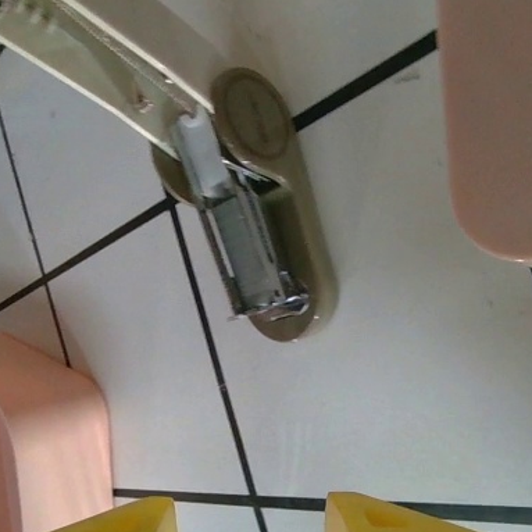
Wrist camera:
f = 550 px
> The opened stapler at column 272, row 254 — how much sideways and how much up or down to line up (meters)? A rough figure will do.
right 0.01 m, up 0.03 m
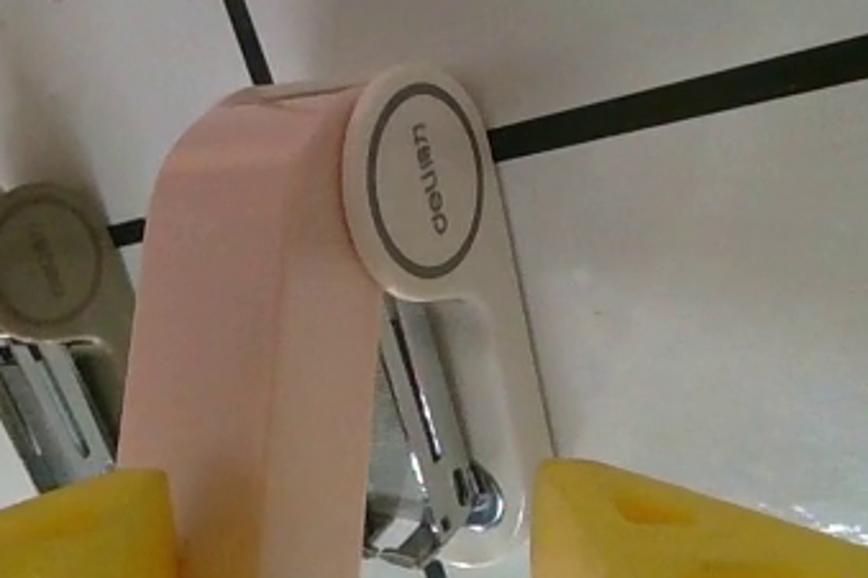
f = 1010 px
> The pink stapler at column 252, row 367 — how much sideways and how much up or down to line up (meters)? A rough figure will do.
left 0.01 m, up 0.01 m
